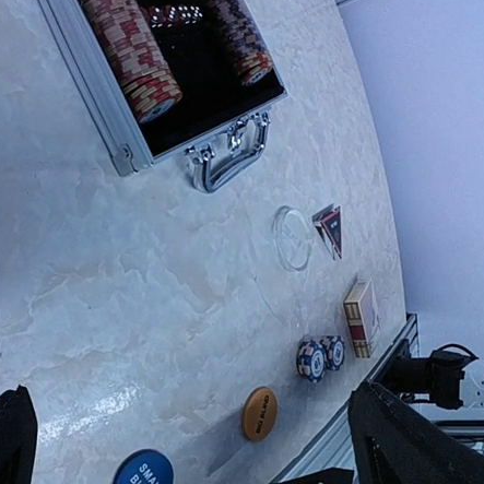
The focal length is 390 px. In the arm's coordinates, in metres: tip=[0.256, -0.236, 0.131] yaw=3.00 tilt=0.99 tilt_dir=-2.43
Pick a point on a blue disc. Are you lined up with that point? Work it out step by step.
Blue disc: pixel (145, 467)
Going straight down, the gripper lands at: (23, 361)
Gap right in the picture ~ 0.078 m
Gap up in the picture ~ -0.077 m
Picture right, in the arm's axes = (cos(yaw), sin(yaw)) = (cos(3.00), sin(3.00)) = (-0.990, 0.141)
Picture up, in the arm's axes = (-sin(yaw), cos(yaw)) = (-0.141, -0.990)
Move = gap right * picture right + gap up * picture up = 0.078 * (-0.990, 0.141) + (-0.077) * (-0.141, -0.990) = (-0.066, 0.087) m
Target = tip + move = (0.256, -0.236) + (-0.066, 0.087) = (0.190, -0.149) m
Length of the move = sqrt((-0.066)**2 + 0.087**2) = 0.109 m
Lined up (within 0.02 m)? 0.109 >= 0.02, so no
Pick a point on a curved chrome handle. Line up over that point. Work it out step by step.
Curved chrome handle: pixel (209, 178)
Going straight down, the gripper lands at: (23, 361)
Gap right in the picture ~ 0.124 m
Gap up in the picture ~ 0.121 m
Picture right, in the arm's axes = (cos(yaw), sin(yaw)) = (cos(3.00), sin(3.00)) = (-0.990, 0.141)
Picture up, in the arm's axes = (-sin(yaw), cos(yaw)) = (-0.141, -0.990)
Move = gap right * picture right + gap up * picture up = 0.124 * (-0.990, 0.141) + 0.121 * (-0.141, -0.990) = (-0.140, -0.102) m
Target = tip + move = (0.256, -0.236) + (-0.140, -0.102) = (0.116, -0.338) m
Length of the move = sqrt((-0.140)**2 + (-0.102)**2) = 0.173 m
Lined up to begin with (within 0.02 m)? 0.173 >= 0.02, so no
